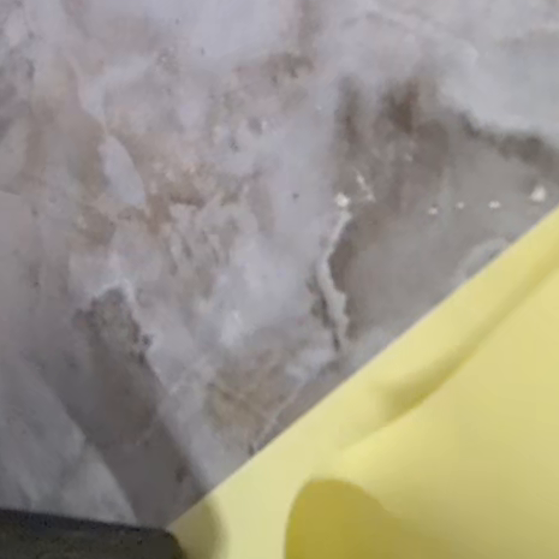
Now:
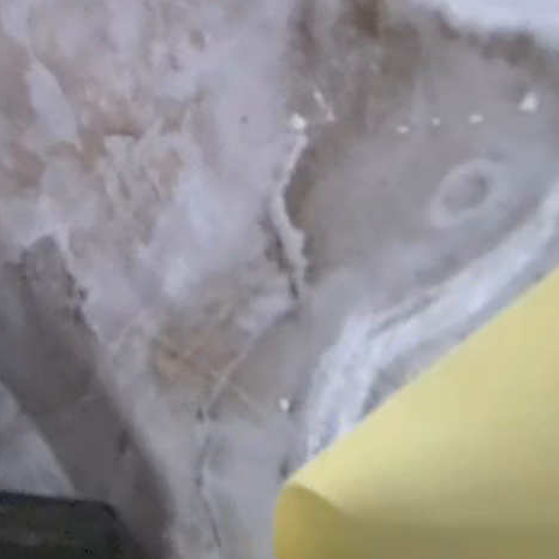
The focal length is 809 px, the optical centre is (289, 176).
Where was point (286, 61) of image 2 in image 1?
[333, 149]
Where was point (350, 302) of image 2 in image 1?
[383, 355]
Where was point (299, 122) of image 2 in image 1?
[343, 200]
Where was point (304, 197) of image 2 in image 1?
[347, 264]
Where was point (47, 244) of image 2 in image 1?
[115, 295]
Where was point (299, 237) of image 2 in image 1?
[342, 298]
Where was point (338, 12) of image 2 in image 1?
[378, 110]
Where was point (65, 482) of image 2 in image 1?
[126, 509]
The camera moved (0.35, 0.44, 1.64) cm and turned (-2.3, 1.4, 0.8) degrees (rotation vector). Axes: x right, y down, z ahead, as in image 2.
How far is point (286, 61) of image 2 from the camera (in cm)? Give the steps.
Match in image 1: (333, 149)
Lens distortion: small, but non-square pixels can throw off triangulation
Depth by eye ≈ 9.3 cm
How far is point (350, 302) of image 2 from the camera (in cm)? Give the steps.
Match in image 1: (383, 355)
Lens distortion: small, but non-square pixels can throw off triangulation
Depth by eye ≈ 9.2 cm
